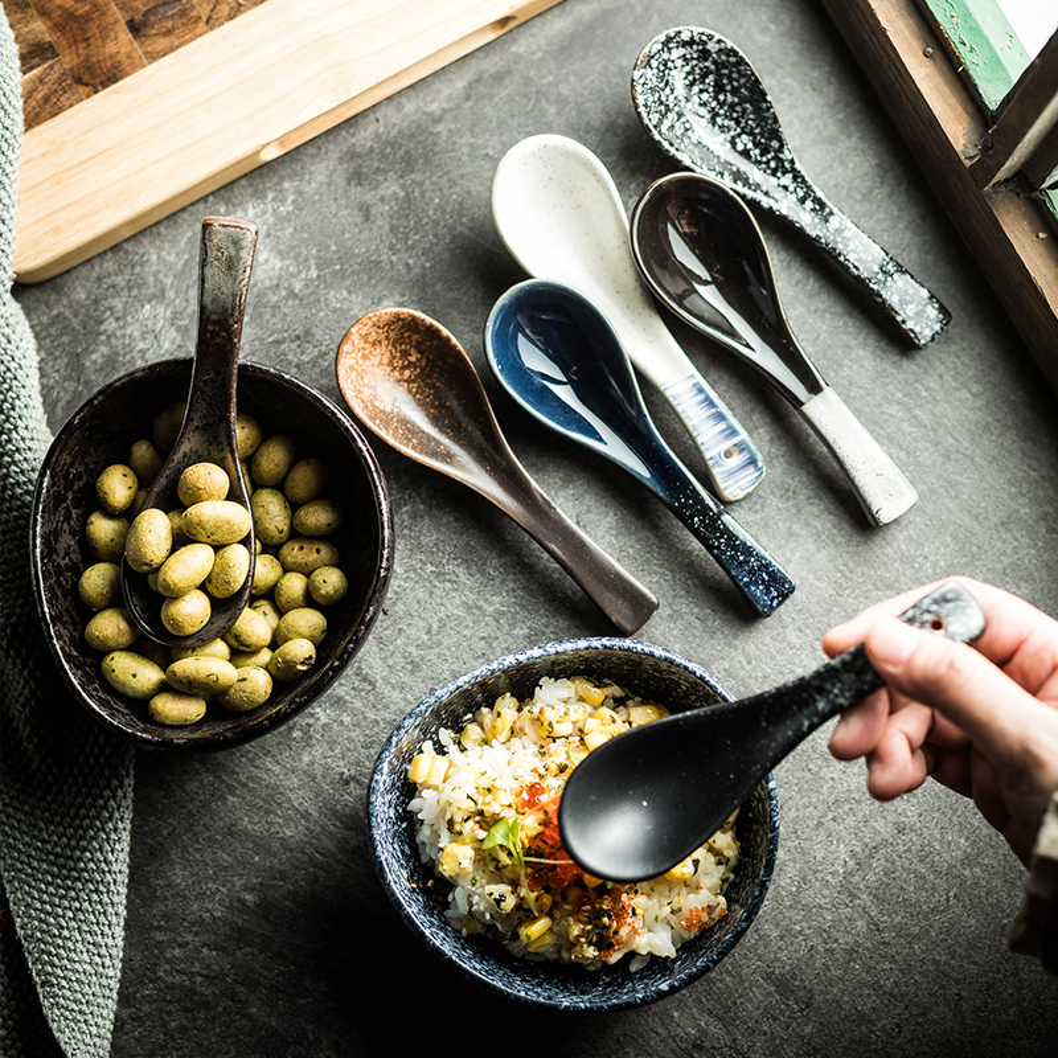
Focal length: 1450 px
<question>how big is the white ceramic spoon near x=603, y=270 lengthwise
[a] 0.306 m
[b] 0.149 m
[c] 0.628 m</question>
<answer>b</answer>
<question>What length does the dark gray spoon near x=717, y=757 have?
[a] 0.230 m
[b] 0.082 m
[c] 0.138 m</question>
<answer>c</answer>
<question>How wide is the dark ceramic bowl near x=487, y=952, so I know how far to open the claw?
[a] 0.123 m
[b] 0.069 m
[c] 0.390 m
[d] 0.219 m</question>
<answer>a</answer>
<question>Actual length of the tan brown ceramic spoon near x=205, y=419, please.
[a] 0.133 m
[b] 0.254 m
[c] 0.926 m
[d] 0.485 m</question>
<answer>a</answer>
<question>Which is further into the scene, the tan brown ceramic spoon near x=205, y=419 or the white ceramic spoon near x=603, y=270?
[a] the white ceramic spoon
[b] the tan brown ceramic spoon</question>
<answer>a</answer>
